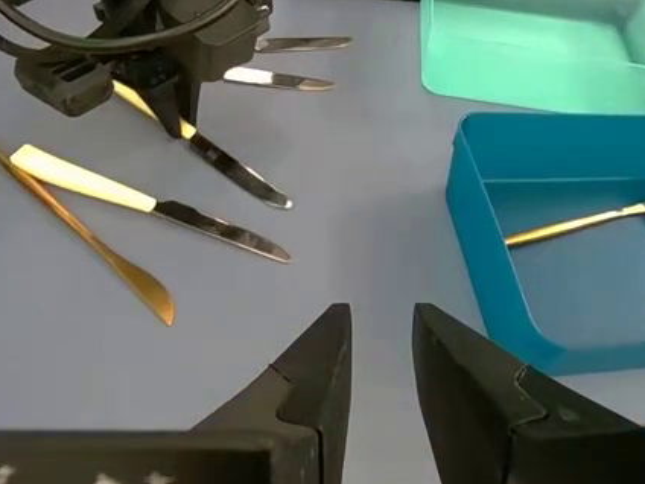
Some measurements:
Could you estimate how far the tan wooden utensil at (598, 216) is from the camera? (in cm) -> ~39.1 cm.
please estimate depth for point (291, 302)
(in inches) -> ~13.0 in.
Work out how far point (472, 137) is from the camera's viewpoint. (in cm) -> ~37.0 cm.
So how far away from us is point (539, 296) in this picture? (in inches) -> ~13.6 in.
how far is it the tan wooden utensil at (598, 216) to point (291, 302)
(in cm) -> ~25.9 cm.
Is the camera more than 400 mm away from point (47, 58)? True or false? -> False.
